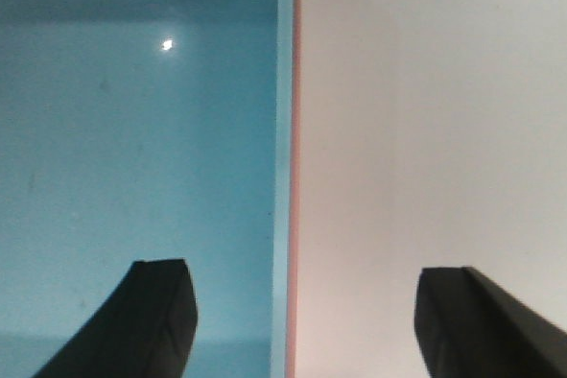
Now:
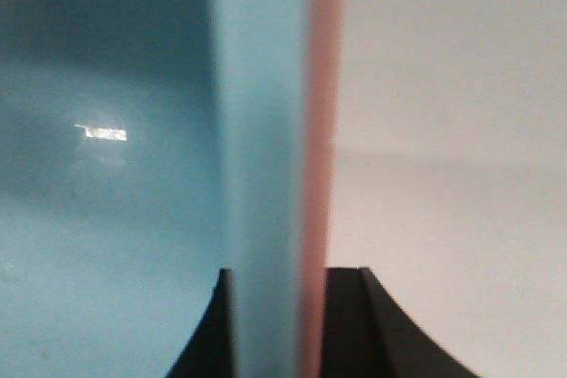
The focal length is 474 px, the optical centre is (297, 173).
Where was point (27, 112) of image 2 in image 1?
out of view
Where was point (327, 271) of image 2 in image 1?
on the gripper
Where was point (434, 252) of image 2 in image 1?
[355, 350]
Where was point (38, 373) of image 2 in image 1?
out of view
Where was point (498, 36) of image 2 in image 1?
[374, 132]
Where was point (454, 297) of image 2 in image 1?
out of view
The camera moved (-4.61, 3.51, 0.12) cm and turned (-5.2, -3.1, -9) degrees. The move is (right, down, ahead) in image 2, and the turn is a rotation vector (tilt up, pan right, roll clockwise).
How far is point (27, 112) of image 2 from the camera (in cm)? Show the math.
Same point in image 1: out of view, so can't triangulate
Estimated depth ~ 19.9 cm
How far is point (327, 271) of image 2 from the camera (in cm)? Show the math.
Same point in image 1: it moves with the camera, so can't triangulate
Estimated depth ~ 10.8 cm
